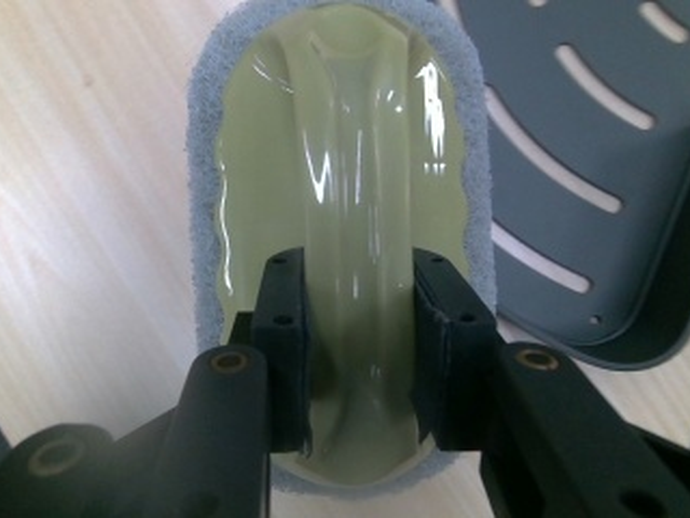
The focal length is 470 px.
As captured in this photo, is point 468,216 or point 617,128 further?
point 617,128

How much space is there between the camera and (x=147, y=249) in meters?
0.239

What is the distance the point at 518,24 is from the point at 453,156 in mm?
156

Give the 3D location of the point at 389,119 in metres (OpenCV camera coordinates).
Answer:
(0.008, -0.025, 0.087)

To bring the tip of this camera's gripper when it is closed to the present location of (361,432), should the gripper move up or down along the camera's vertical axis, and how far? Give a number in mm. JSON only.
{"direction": "down", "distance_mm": 26}

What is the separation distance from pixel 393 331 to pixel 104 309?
0.207 m

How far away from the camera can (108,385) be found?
0.801ft

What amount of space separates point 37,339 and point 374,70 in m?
0.246

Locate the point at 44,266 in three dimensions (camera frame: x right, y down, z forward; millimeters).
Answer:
(-162, 4, 240)

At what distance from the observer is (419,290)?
0.086 metres

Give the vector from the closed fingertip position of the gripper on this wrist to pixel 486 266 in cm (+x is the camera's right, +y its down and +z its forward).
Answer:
(3.3, -0.5, 0.2)

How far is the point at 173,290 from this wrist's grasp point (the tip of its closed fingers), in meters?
0.156

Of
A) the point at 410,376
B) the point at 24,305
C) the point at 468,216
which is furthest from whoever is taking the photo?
the point at 24,305

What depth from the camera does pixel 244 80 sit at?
3.67 inches

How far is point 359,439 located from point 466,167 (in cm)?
6.4

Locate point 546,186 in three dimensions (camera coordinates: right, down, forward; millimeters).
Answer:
(94, -34, 226)

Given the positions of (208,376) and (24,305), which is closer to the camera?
(208,376)

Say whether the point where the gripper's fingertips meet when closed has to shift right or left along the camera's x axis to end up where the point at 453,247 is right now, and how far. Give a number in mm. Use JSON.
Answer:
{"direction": "right", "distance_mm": 24}

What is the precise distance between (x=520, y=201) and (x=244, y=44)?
0.167m

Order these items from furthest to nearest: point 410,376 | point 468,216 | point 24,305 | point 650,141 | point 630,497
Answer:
point 24,305
point 650,141
point 468,216
point 410,376
point 630,497

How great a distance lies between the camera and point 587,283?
22.8 cm

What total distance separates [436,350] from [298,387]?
0.024m

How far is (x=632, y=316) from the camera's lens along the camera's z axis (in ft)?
0.742

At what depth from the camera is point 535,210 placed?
0.227 meters

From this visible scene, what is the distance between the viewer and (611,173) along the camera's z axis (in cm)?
22.4

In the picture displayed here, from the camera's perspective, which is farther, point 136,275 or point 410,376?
point 136,275

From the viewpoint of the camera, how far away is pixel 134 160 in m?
0.235
